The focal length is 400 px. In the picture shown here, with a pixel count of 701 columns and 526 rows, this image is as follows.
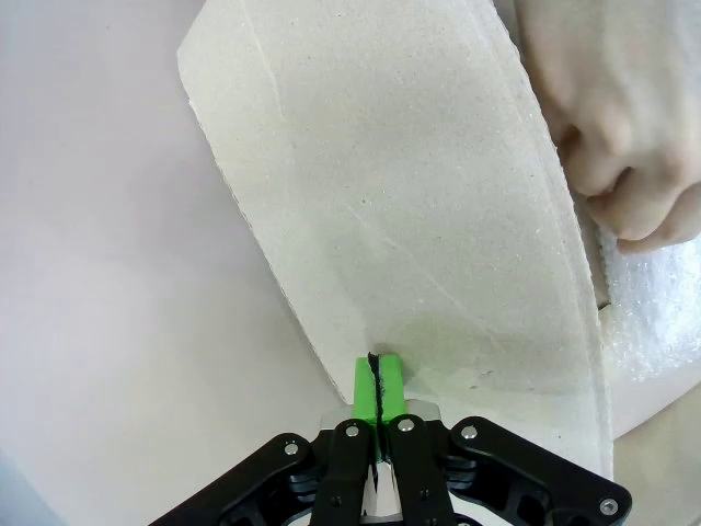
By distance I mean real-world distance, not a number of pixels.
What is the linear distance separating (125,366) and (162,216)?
4.08 inches

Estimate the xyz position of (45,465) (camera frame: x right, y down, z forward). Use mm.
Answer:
(-286, 187, 261)

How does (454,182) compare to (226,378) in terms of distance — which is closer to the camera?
(454,182)

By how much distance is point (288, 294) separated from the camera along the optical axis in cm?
18.3

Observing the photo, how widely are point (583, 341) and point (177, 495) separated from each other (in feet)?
0.978

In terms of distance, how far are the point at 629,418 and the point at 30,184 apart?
434 millimetres

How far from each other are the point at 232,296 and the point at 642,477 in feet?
0.962

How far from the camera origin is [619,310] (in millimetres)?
199

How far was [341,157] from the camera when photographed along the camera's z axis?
124 mm

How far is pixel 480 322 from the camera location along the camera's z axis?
0.123 m

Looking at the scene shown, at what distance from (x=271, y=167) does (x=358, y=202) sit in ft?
0.137

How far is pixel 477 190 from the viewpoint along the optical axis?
0.102 m

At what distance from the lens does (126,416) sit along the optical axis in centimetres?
23.1

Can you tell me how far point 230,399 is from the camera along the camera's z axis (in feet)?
0.729

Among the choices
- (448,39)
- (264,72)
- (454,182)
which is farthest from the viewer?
(264,72)

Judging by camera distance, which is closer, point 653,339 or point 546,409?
point 546,409

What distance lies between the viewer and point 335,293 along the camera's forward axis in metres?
0.160

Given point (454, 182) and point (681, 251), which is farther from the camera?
point (681, 251)

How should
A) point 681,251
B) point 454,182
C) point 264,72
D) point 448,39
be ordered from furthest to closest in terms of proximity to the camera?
point 681,251
point 264,72
point 454,182
point 448,39

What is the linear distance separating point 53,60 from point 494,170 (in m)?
0.240

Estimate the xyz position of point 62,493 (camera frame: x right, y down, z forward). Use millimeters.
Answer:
(-284, 225, 272)

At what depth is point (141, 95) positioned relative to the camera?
0.560 ft

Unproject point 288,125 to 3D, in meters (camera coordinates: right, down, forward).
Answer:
(-0.021, -0.049, 0.131)
